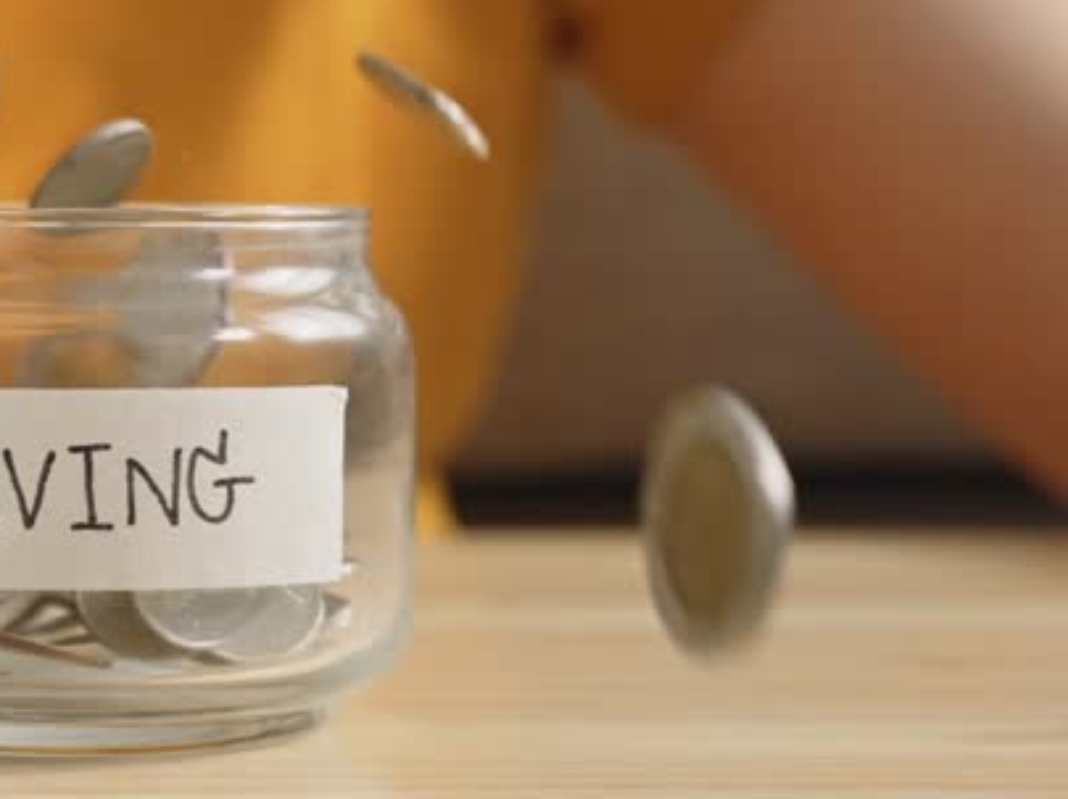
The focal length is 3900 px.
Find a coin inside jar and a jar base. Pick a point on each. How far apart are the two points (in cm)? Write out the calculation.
Coin inside jar: at (172, 307), depth ≈ 60.4 cm
Jar base: at (69, 729), depth ≈ 60.2 cm
Offset across the image ≈ 6.7 cm
Depth offset = 60.4 − 60.2 = 0.2 cm
Distance = √(offset across the image² + depth offset²) = √(6.7² + 0.2²) = 6.7 cm
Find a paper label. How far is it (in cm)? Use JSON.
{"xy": [69, 486], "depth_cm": 58.5}
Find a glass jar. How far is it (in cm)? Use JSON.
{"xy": [75, 473], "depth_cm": 58.5}
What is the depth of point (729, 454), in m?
0.581
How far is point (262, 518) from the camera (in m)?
0.594
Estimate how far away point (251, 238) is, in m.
0.607
